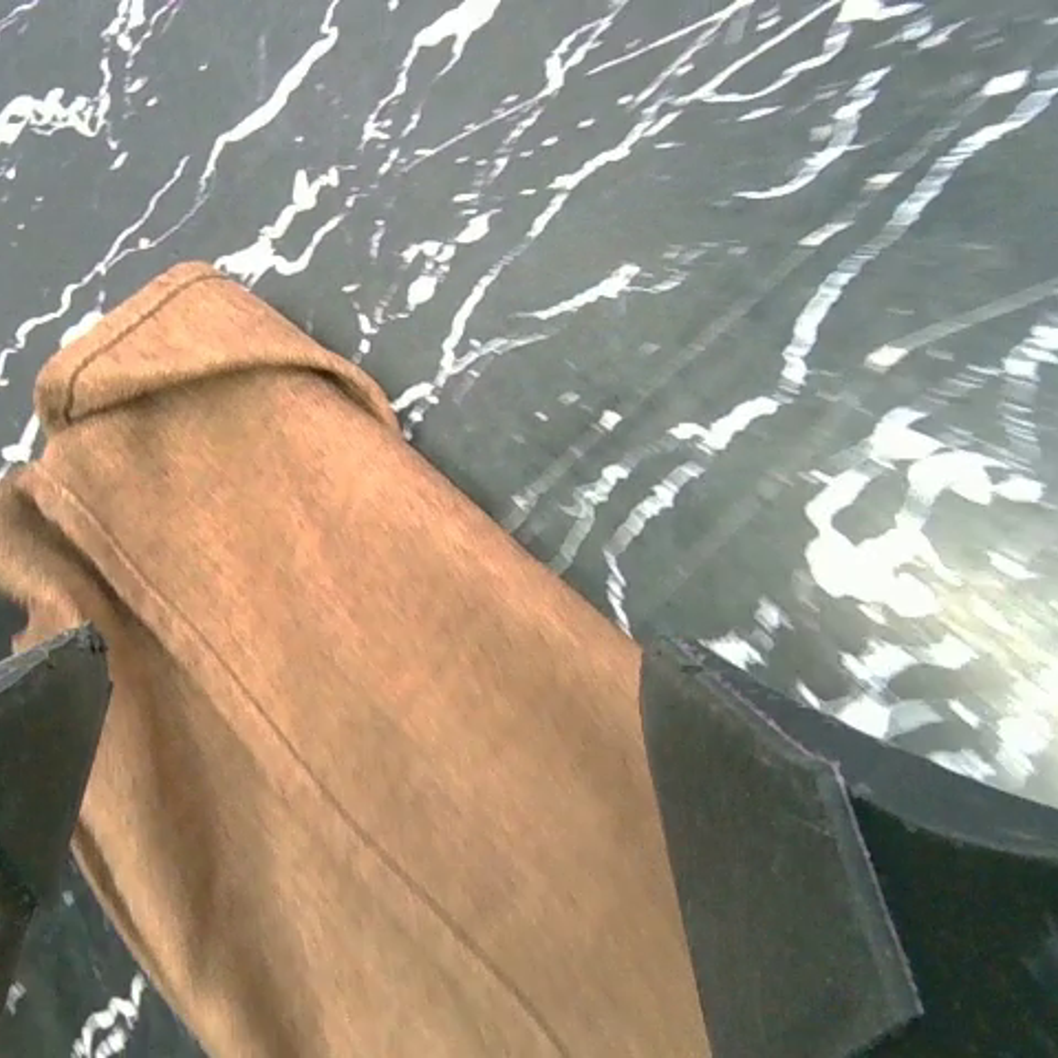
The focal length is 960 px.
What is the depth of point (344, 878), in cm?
24.2
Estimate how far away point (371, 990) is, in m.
0.231
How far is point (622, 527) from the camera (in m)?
0.233
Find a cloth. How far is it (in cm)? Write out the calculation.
Pixel: (371, 849)
Edge pixels: (93, 885), (559, 582)
Apparent span = √((559 − 93)² + (885 − 582)²) = 556 px
Actual span ≈ 14.5 cm
Depth = focal length × actual span ÷ apparent span = 960 × 14.5 ÷ 556 = 25.0 cm
